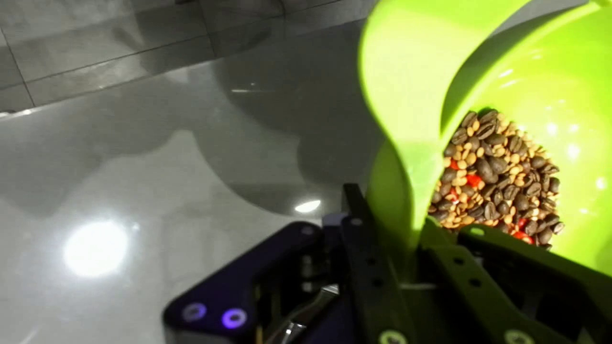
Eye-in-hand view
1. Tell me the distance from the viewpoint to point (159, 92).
Estimated at 12.7 inches.
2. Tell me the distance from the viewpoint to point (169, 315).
Estimated at 3.2 inches.
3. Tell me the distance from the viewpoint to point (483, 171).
Estimated at 8.1 inches.
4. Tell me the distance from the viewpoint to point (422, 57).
Estimated at 4.2 inches.
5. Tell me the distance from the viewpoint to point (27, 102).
Estimated at 44.5 inches.
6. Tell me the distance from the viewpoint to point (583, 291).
Estimated at 3.7 inches.
